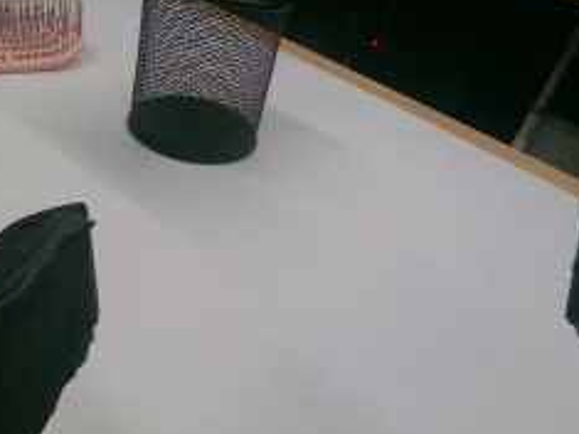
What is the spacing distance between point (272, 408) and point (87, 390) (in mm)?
63

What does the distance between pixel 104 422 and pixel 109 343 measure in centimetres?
3.2

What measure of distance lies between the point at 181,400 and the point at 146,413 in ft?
0.041

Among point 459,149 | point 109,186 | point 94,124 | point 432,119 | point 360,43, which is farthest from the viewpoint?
point 360,43

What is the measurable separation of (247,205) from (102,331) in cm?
11.3

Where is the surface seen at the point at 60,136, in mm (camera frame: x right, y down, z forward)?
(-131, -46, 303)

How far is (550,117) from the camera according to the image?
5.226ft

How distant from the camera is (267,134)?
1.216ft

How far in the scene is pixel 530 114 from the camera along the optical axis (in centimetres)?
158.5

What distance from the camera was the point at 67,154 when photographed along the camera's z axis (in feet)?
0.950

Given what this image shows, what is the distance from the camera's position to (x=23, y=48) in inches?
14.19

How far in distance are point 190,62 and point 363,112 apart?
0.205 meters

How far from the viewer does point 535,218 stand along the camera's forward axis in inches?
14.43

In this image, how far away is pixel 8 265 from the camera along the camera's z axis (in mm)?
69

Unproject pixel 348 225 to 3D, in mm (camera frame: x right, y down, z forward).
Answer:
(33, 5, 301)

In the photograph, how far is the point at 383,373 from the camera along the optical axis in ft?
0.720

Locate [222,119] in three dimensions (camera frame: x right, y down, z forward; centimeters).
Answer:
(-3.8, -5.6, 30.5)

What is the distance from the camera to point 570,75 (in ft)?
5.073

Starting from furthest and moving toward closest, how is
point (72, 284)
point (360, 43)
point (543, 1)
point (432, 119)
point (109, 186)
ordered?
point (360, 43)
point (543, 1)
point (432, 119)
point (109, 186)
point (72, 284)

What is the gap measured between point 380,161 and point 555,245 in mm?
125

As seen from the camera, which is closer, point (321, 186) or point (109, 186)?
point (109, 186)

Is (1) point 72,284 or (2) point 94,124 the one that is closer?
(1) point 72,284

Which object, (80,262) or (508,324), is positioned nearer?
(80,262)
